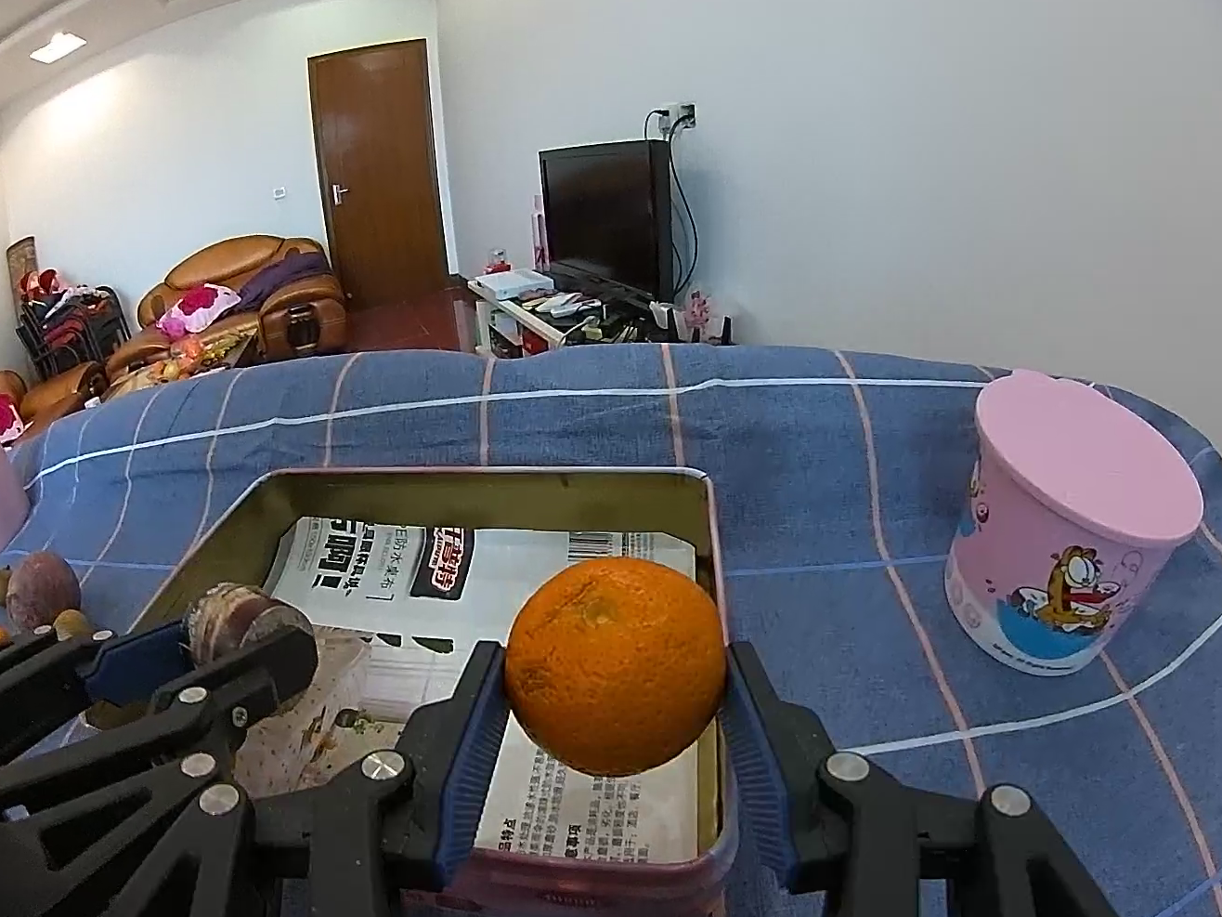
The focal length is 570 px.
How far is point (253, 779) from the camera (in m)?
0.153
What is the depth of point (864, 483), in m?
0.246
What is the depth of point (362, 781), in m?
0.068
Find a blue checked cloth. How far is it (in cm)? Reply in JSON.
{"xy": [816, 465], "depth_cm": 24.9}
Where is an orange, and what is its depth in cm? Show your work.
Location: (615, 658)
Opposite edges: (505, 667), (724, 667)
Size in the image = 724 − 505 = 219 px
Actual size ≈ 4.1 cm
Distance from the camera = focal length × actual size ÷ size in the image = 570 × 4.1 ÷ 219 = 10.7 cm
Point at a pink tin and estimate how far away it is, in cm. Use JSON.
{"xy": [1085, 499], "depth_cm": 13.3}
